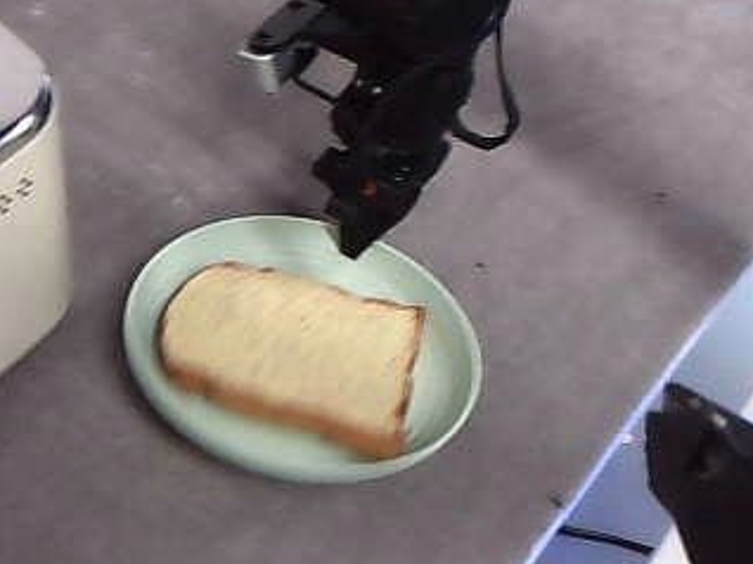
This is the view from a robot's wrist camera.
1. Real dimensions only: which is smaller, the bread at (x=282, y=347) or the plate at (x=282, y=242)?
bread
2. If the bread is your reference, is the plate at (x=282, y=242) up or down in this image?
up
